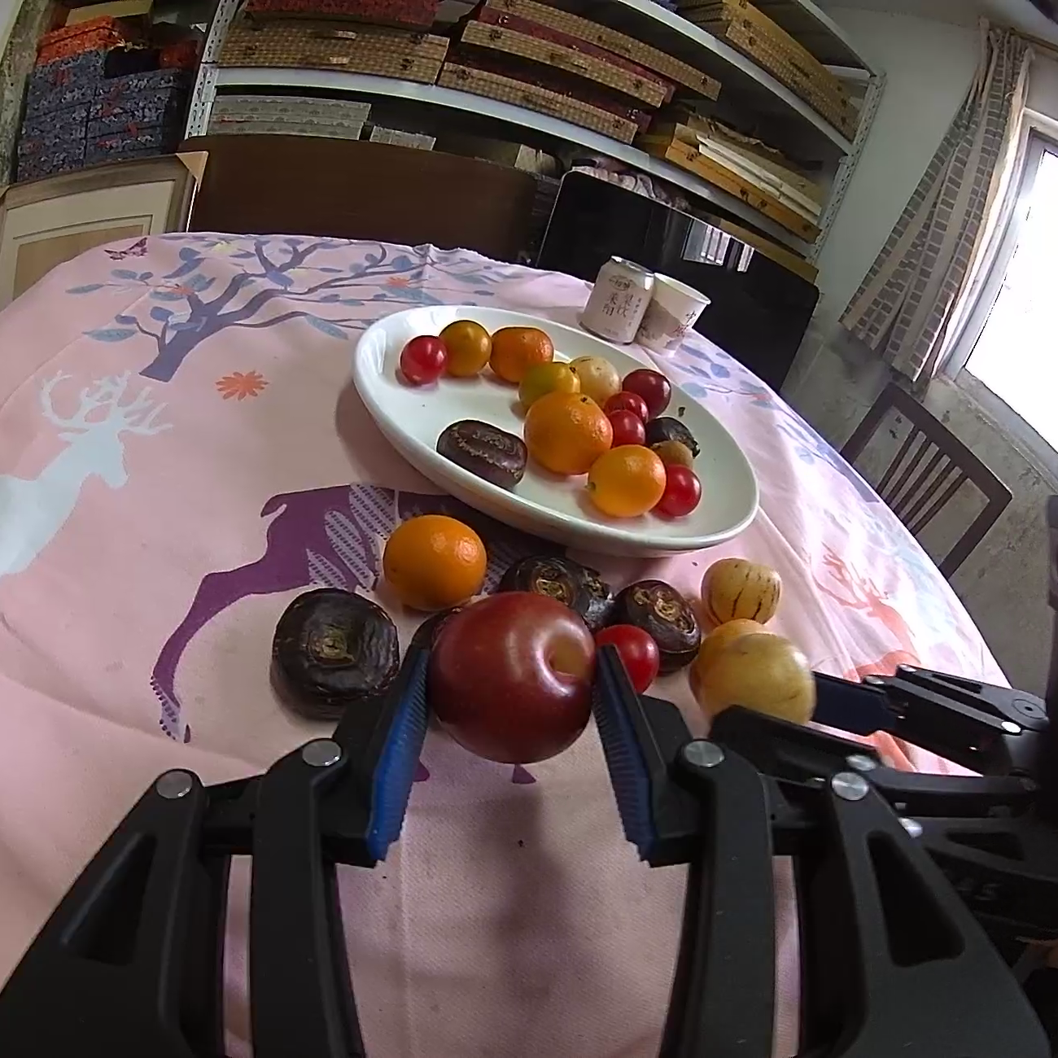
I need the actual distance from the white plate at x=559, y=522 to the dark red apple at x=510, y=701, not the on-screen one. (Unit: meters)
Answer: 0.103 m
I need the actual distance from the paper cup at x=677, y=314 to the wooden chair at x=924, y=481, not the on-screen one. (Unit: meters)
Answer: 0.665 m
The dark red apple — how wide is it in reality? (Unit: meters)
Answer: 0.037 m
quick check: the white plate or the paper cup closer to cam?
Answer: The white plate
Seen from the camera, which is farther off, the wooden chair or the drink can?
Answer: The wooden chair
